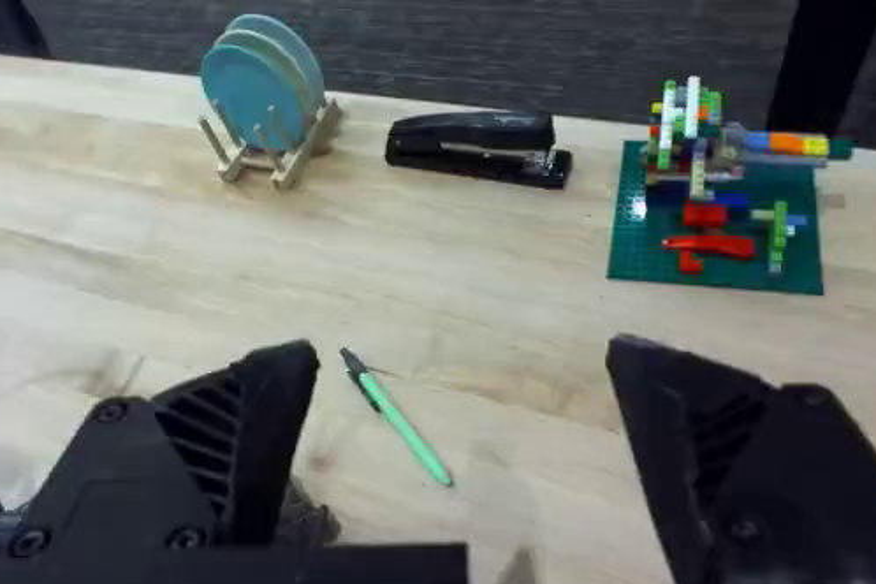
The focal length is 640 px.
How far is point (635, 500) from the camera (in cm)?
42.4
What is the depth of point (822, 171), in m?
0.548
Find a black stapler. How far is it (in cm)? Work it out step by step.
Position in the image: (491, 146)
Opposite edges: (392, 128), (570, 155)
Size in pixels = √((570 - 392)² + (155 - 128)²) = 180 px
Physical size ≈ 17.1 cm
Distance from the camera = focal length · physical size / size in pixels = 640 · 17.1 / 180 = 60.8 cm
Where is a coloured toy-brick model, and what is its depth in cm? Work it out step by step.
Position in the image: (686, 243)
Opposite edges: (622, 173), (812, 197)
Size in pixels = √((812 - 622)² + (197 - 173)²) = 192 px
Physical size ≈ 15.6 cm
Distance from the camera = focal length · physical size / size in pixels = 640 · 15.6 / 192 = 52.0 cm
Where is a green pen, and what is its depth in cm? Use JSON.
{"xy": [370, 387], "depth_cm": 49.7}
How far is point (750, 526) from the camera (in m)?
0.108
